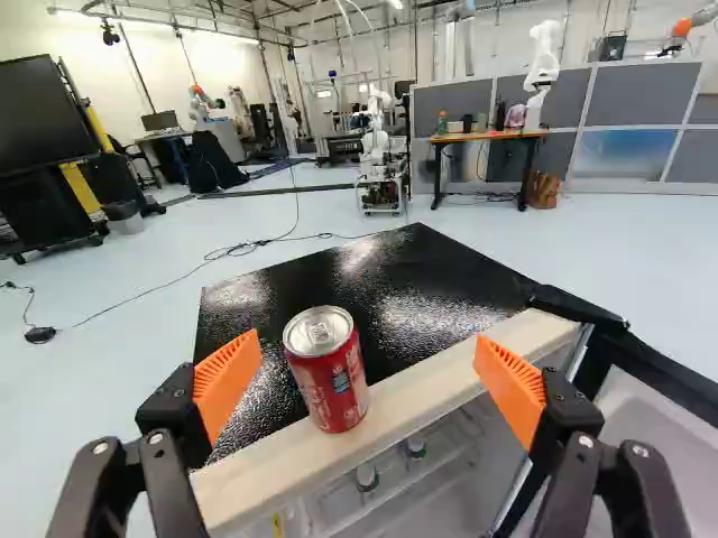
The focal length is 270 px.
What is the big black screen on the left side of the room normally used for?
Displaying images or video.
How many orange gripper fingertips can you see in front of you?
You can see two orange fingertips.
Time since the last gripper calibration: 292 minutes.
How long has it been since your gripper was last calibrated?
292 minutes.
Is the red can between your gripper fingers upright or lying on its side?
The red can is standing upright.
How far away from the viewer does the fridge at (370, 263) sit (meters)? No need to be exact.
0.5 m
